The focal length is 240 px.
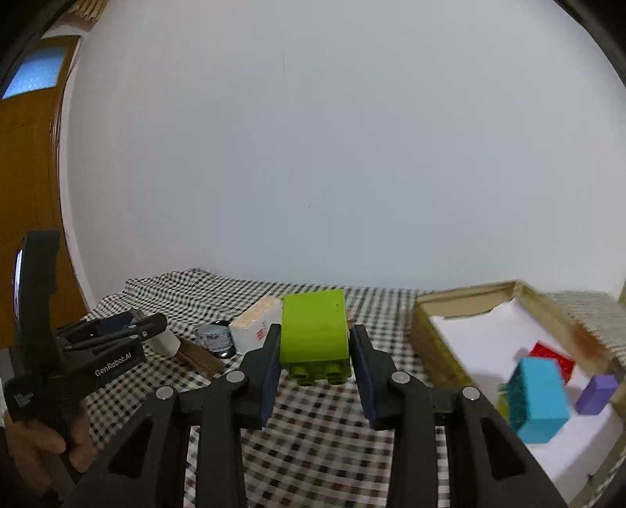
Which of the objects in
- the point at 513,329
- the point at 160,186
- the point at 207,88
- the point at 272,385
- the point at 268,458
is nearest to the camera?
the point at 272,385

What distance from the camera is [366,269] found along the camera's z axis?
0.409 meters

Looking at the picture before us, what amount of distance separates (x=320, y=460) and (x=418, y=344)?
167mm

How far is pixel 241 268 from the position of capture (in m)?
0.481

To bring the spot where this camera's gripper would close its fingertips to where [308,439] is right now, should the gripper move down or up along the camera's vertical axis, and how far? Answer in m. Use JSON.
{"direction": "down", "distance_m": 0.104}

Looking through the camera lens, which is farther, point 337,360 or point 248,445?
point 248,445

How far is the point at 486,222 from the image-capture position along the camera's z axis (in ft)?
1.050

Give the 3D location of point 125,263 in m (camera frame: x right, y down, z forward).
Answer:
(-0.634, -0.012, 0.618)

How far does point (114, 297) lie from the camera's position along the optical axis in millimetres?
415

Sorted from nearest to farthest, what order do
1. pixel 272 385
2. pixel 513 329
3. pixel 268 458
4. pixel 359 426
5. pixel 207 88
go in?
pixel 272 385, pixel 268 458, pixel 359 426, pixel 513 329, pixel 207 88

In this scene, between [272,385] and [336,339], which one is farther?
[336,339]

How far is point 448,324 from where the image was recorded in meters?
0.276

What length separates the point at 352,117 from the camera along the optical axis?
1.047ft

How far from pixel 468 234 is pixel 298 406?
35.1cm

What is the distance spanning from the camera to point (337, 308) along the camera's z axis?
114mm

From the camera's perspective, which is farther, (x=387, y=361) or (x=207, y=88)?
(x=207, y=88)

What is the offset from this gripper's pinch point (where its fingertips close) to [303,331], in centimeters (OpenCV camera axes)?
(-0.7, -0.7, -2.0)

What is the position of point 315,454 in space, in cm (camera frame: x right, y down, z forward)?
(-0.1, 14.6, 14.7)

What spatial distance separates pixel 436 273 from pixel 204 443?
40.7 cm

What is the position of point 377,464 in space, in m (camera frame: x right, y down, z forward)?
(0.046, 0.149, 0.133)

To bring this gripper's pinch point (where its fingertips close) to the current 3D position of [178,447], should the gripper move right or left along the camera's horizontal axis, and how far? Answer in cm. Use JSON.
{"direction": "left", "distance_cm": 4.3}

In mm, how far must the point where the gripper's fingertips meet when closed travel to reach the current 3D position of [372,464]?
120

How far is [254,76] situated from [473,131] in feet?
1.249

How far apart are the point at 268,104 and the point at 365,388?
429 mm

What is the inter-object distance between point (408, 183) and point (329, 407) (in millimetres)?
321

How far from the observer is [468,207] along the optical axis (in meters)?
0.322

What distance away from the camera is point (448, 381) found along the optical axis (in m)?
0.175
